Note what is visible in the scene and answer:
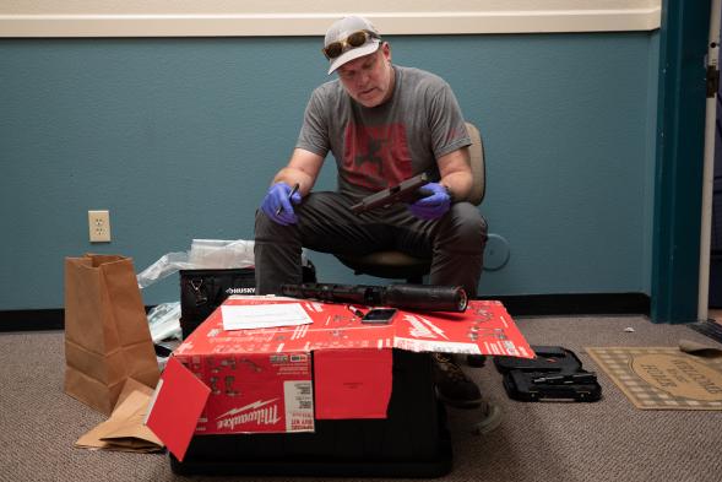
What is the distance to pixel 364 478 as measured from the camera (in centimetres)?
108

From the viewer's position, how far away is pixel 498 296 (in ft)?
6.78

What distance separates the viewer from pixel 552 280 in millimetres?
2068

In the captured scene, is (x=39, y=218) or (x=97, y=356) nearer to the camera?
(x=97, y=356)

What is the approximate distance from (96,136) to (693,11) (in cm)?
198

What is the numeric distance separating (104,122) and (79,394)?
0.96 meters

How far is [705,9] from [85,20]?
1.98m

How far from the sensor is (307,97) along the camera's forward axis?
1965 mm

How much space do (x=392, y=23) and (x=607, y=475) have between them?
1467 mm

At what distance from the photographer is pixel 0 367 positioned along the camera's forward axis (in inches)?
66.1

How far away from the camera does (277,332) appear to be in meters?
1.09

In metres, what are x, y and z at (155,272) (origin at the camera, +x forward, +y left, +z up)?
(1.96, 0.70, -0.11)

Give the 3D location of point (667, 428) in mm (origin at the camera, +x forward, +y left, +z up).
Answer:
(1238, -654, -400)

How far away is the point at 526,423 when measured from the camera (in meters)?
1.28

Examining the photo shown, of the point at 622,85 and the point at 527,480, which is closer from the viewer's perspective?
the point at 527,480

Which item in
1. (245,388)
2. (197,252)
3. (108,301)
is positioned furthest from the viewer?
(197,252)

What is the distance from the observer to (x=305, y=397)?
101cm

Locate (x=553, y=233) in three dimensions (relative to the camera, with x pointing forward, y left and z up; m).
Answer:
(2.04, -0.68, 0.03)

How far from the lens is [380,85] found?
1.56 meters

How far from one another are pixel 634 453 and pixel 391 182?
0.89 meters

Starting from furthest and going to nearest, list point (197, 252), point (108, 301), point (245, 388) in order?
point (197, 252) → point (108, 301) → point (245, 388)

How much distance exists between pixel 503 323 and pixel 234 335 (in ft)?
1.73
